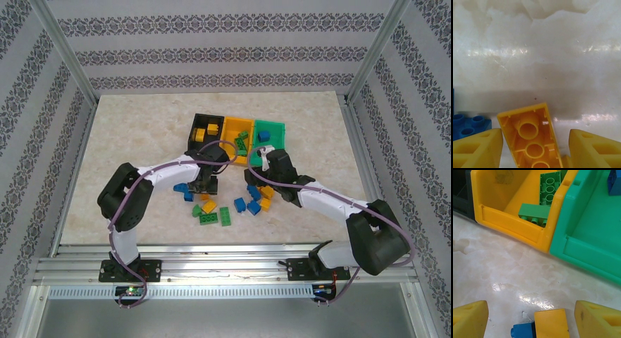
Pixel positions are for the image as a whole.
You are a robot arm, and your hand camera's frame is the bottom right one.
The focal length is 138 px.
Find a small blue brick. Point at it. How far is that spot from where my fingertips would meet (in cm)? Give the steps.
Where the fingertips would meet: pixel (531, 307), depth ≈ 9.3 cm
Small blue brick: pixel (523, 332), depth ≈ 13.8 cm
Forward = object depth - fingertip depth = 13.8 - 9.3 = 4.5 cm
Right of the fingertips ≈ -0.8 cm
Down from the fingertips ≈ 4.3 cm
Straight-line distance = √(forward² + right² + down²) = √(4.5² + (-0.8)² + 4.3²) = 6.3 cm
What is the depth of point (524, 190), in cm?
24.0
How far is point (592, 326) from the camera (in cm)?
6.9
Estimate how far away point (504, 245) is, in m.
0.215
